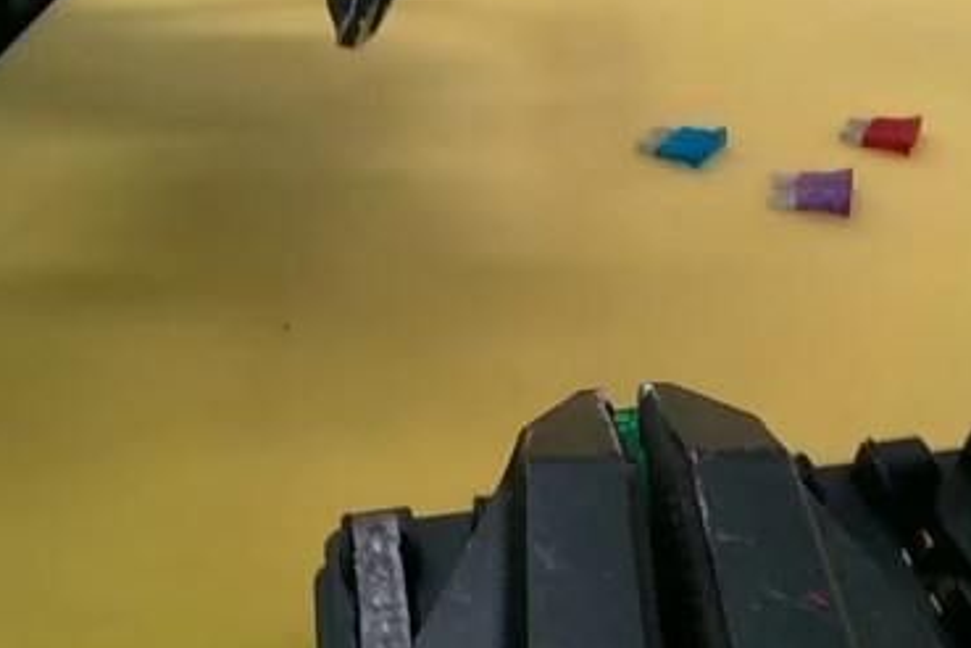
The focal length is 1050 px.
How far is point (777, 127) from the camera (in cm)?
26.8
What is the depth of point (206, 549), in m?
0.15
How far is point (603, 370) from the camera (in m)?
0.18
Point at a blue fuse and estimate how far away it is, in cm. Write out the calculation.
Pixel: (688, 146)
Opposite edges: (643, 147), (722, 147)
Size in the image = 722 - 643 = 79 px
True size ≈ 1.9 cm
Distance = focal length · true size / size in the image = 1050 · 1.9 / 79 = 25.3 cm
